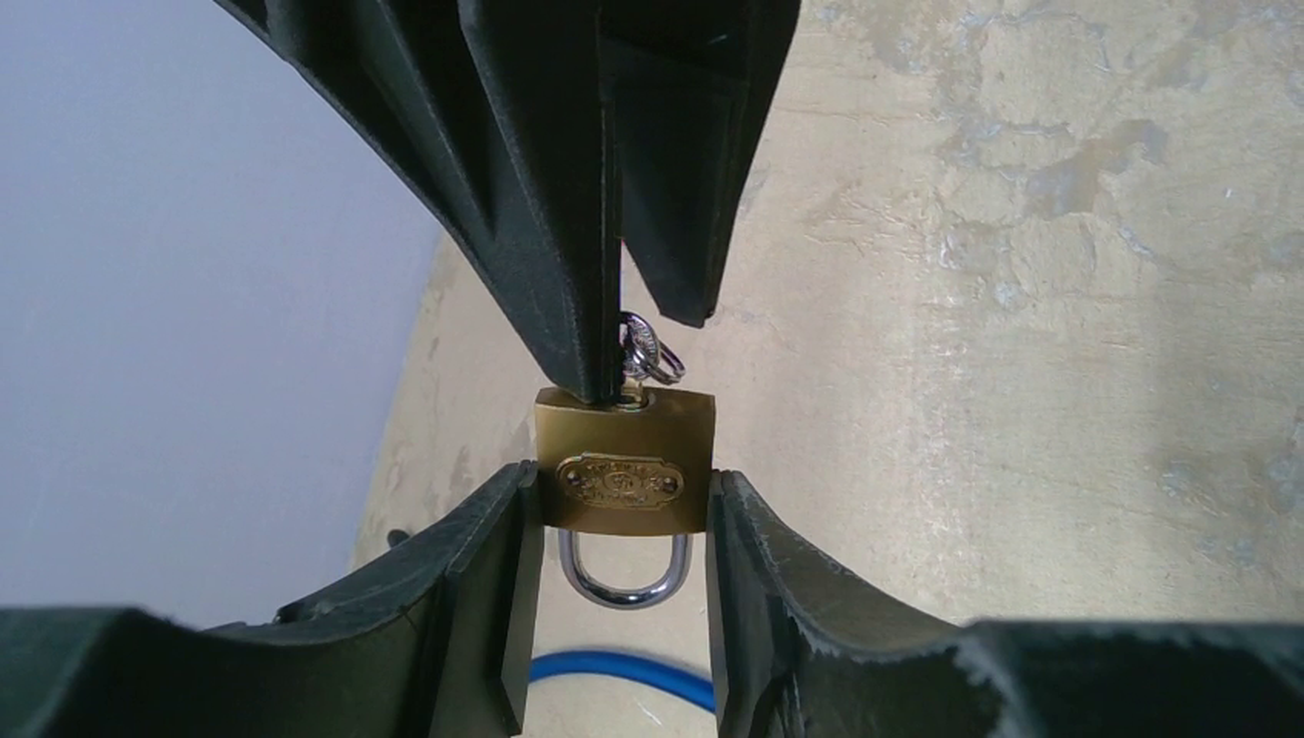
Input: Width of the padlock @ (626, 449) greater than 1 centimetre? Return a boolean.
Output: True
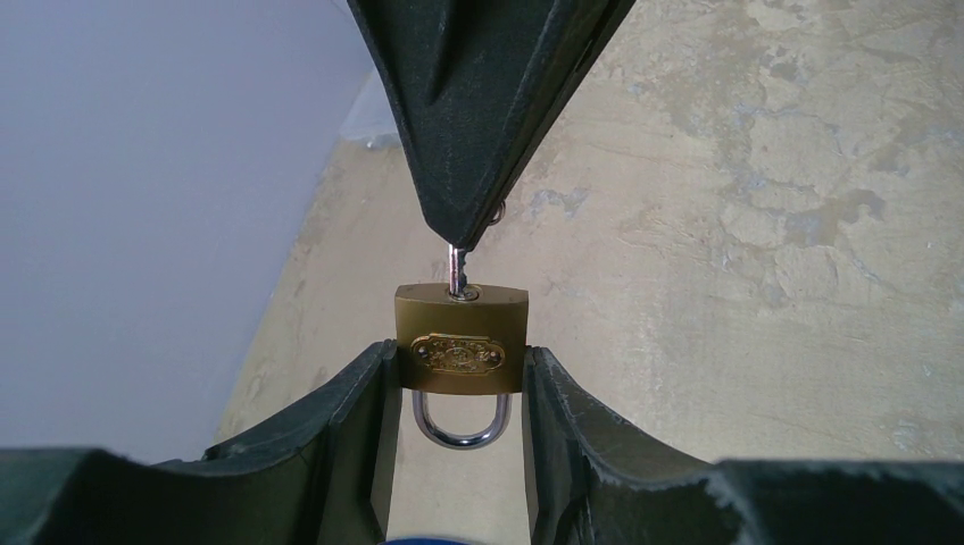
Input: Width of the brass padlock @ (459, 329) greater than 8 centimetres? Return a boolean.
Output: False
